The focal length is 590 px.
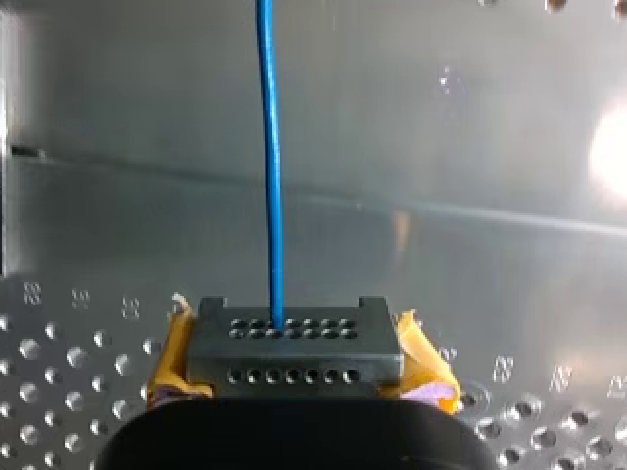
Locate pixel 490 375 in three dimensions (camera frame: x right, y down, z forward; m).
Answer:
(0.064, 0.051, 0.216)

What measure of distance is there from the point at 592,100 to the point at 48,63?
0.181 meters

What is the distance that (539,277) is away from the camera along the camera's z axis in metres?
0.206

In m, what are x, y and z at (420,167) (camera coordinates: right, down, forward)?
(0.036, -0.023, 0.201)

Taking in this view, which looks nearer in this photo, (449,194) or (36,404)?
(449,194)

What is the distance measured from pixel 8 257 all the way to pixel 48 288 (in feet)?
0.061

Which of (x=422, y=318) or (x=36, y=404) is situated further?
(x=36, y=404)

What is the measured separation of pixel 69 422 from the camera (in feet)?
0.779

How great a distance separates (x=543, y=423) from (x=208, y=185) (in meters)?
0.149

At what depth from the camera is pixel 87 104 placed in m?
0.206

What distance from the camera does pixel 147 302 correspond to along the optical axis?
22.2cm

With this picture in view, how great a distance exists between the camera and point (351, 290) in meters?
0.213

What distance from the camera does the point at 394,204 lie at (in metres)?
0.205

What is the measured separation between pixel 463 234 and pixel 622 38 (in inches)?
2.96

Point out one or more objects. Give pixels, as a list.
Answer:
- dark perforated block (296, 343)

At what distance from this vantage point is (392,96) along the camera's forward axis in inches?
7.74

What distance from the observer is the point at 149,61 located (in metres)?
0.201
